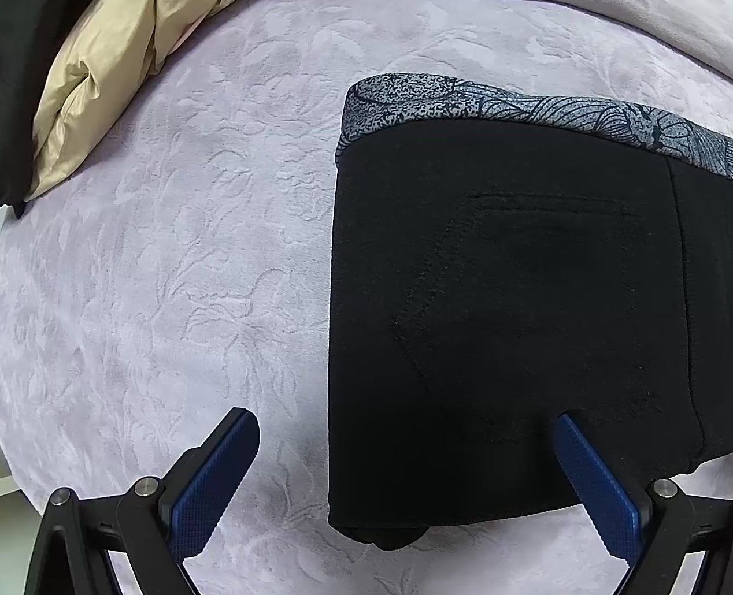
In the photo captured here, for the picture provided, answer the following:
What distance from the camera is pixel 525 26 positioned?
0.21 meters

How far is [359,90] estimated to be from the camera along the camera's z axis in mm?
150

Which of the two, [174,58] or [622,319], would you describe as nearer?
[622,319]

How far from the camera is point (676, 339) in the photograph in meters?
0.12

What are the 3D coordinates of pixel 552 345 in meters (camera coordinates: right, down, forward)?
(0.071, 0.019, 0.122)

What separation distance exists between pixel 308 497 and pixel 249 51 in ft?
1.10

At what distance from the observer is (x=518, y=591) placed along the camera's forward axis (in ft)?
0.53

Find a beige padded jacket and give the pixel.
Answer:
(125,47)

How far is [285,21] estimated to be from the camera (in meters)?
0.23

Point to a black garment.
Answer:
[3, 88]

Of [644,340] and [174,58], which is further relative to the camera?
[174,58]

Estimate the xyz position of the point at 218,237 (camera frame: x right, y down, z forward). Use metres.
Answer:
(-0.099, -0.040, 0.220)

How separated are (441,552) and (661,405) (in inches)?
5.98

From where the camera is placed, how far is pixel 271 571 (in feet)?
0.61

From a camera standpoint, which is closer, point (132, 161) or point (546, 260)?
point (546, 260)

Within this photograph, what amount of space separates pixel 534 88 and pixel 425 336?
206 mm

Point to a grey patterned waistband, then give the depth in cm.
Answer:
[518,111], 13.4 cm

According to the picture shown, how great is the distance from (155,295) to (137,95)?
0.21 meters

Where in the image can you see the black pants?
[547,307]

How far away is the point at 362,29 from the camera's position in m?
0.22

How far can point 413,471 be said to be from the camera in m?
0.12

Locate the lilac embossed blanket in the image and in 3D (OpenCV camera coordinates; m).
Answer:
[171, 261], at (-0.140, -0.026, 0.226)
